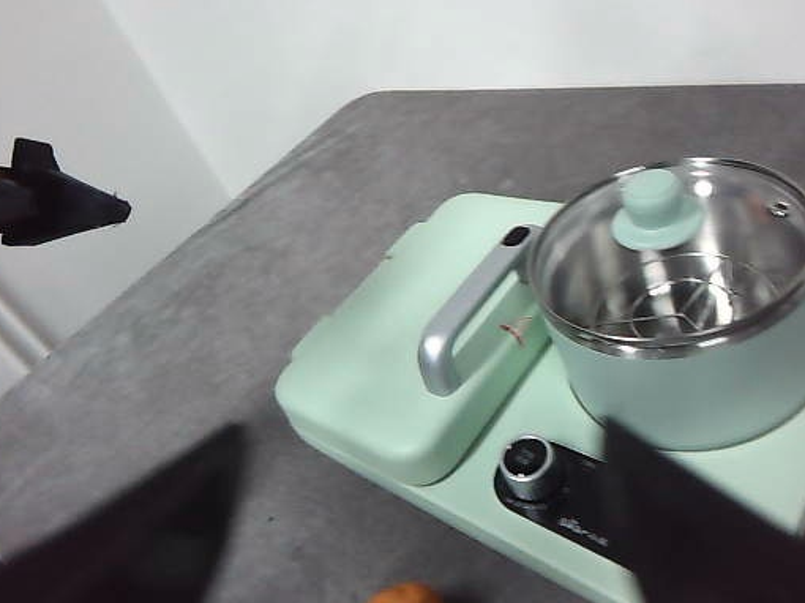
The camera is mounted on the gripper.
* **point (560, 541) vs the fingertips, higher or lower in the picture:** lower
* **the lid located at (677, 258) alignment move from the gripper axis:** right: 14.4 cm and down: 6.4 cm
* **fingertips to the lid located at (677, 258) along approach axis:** 26.8 cm
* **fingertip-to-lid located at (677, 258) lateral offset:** right: 14.4 cm
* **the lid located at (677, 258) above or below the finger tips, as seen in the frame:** above
